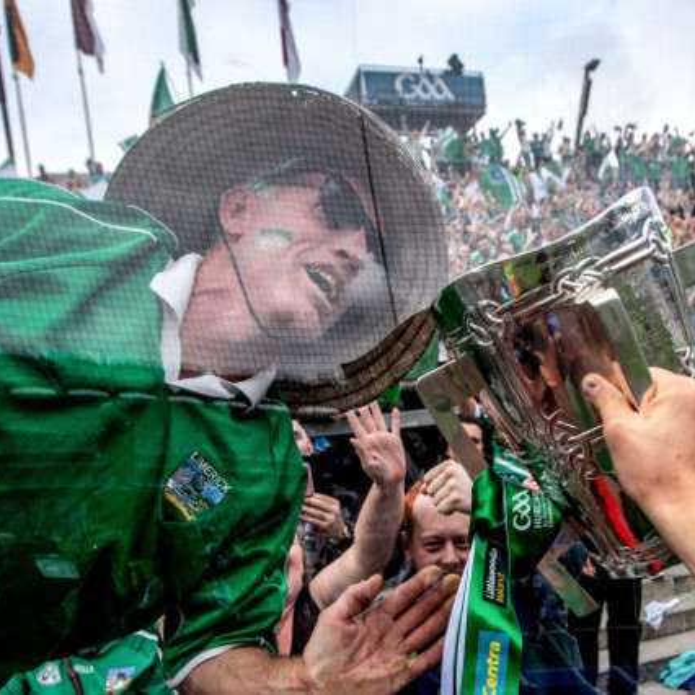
Q1. Guess how far the sunglasses on man at (328, 199) is from the lens. A rough figure will do. Don't use digits.
A1. One thousand sixty millimetres

Q2. depth of the spot at pixel (472, 284)
A rough figure will do. Don't use digits.
A2. One thousand sixteen millimetres

Q3. Okay, the spot at pixel (320, 243) versus the spot at pixel (514, 173): which one's closer to the camera?
A3. The spot at pixel (320, 243)

Q4. What's the 3D distance the sunglasses on man at (328, 199) to the silver trophy at (610, 338)? A rough figure will do. Don't use digits.
A4. Three hundred seventy-one millimetres

Q5. what depth is the silver trophy at
A rough figure will do. Don't use digits.
A5. One thousand four millimetres

Q6. Estimate the camera's range to the spot at pixel (216, 325). A rough figure will do. Don't use digits.
A6. One thousand twenty millimetres

